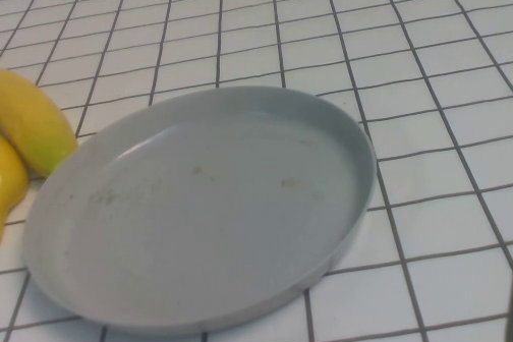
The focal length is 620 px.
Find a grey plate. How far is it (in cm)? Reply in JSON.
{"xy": [205, 197], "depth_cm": 35.4}
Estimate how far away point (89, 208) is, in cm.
36.0
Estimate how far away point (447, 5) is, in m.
0.49
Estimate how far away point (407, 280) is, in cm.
29.1
